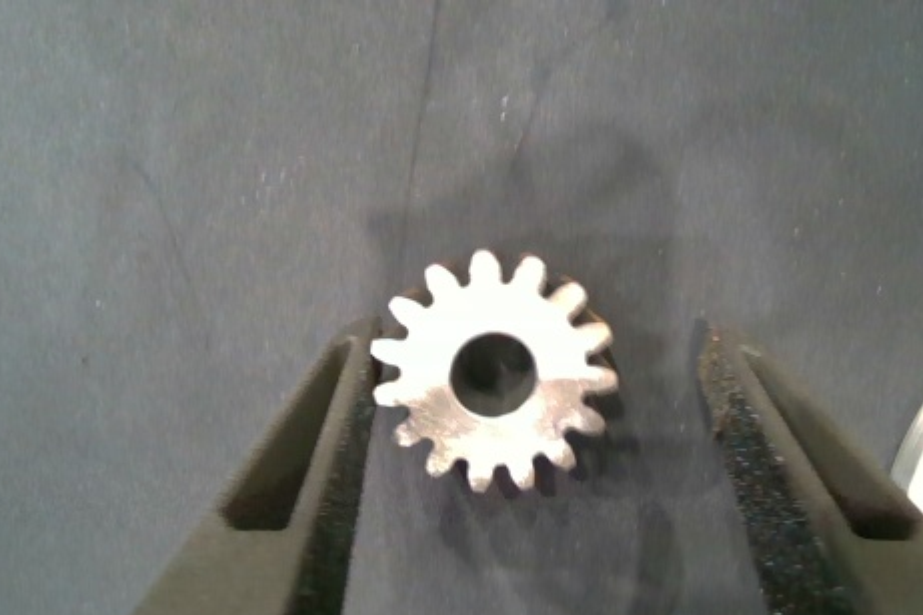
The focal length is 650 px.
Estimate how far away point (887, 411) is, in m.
0.138
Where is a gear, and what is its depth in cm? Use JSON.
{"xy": [495, 381], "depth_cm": 13.5}
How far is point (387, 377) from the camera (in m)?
0.120
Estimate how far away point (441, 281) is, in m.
0.109
